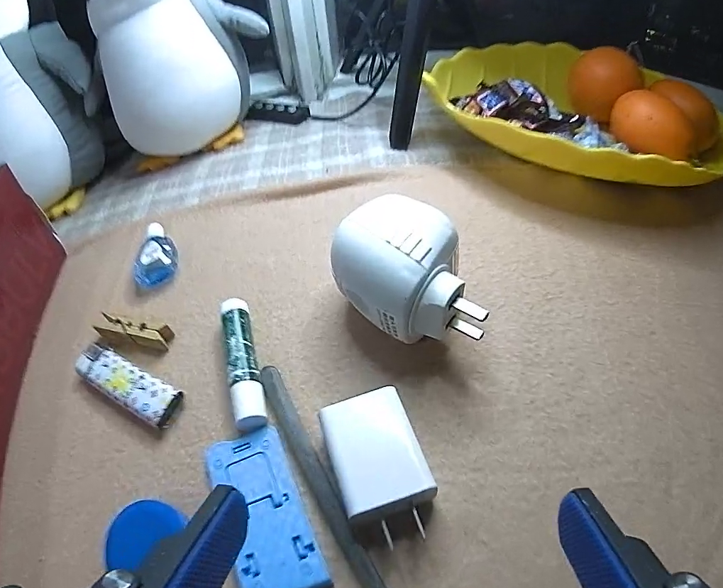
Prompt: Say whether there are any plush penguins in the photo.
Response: Yes, there are.

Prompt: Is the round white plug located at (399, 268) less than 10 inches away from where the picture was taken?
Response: Yes.

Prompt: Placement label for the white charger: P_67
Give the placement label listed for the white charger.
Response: P_67

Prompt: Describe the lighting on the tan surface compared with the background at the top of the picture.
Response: The tan surface is fairly well lit, while the background at the top is darker.

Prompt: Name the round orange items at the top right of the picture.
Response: Oranges

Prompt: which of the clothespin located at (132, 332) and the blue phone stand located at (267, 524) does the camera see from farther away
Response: The clothespin.

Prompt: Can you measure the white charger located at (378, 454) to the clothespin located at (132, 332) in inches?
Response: 6.3 inches.

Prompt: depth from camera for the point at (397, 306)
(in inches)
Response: 7.2 inches.

